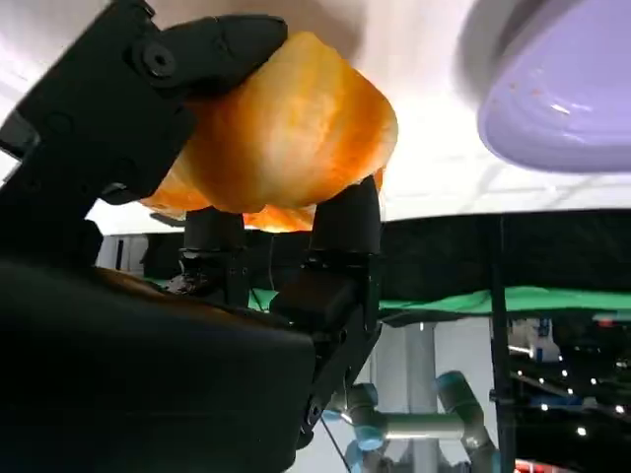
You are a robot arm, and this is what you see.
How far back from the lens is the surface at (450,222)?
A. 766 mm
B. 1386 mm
A. 766 mm
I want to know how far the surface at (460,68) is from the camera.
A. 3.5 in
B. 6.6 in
B. 6.6 in
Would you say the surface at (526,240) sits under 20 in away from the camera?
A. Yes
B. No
B. No
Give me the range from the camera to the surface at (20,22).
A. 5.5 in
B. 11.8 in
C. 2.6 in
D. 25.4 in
A. 5.5 in
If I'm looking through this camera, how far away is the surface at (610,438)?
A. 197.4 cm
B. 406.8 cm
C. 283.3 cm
B. 406.8 cm
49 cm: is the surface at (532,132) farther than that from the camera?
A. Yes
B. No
B. No
